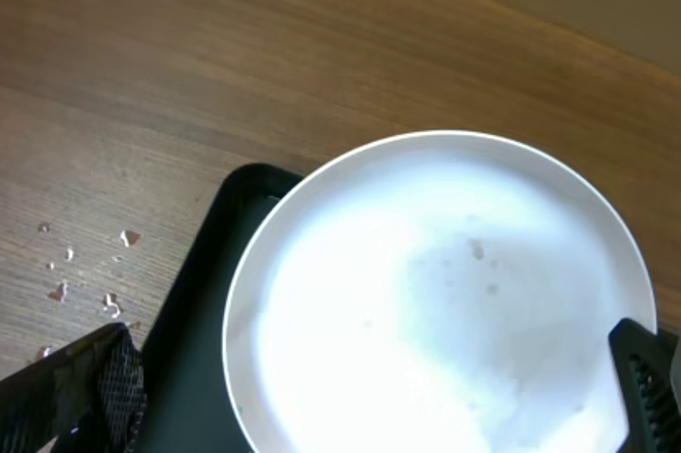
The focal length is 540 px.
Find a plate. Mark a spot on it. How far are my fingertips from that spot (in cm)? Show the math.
Where the fingertips would meet: at (402, 351), depth: about 9.5 cm
Plate: at (442, 277), depth: about 24.6 cm
Forward = object depth - fingertip depth = 24.6 - 9.5 = 15.1 cm
Right of the fingertips: about 1.7 cm
Down from the fingertips: about 1.9 cm
Distance = sqrt(forward^2 + right^2 + down^2) = sqrt(15.1^2 + 1.7^2 + 1.9^2) = 15.3 cm
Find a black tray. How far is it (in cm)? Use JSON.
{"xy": [188, 427], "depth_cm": 32.1}
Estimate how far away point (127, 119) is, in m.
0.404
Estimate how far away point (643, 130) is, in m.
0.504
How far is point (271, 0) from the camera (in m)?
0.481
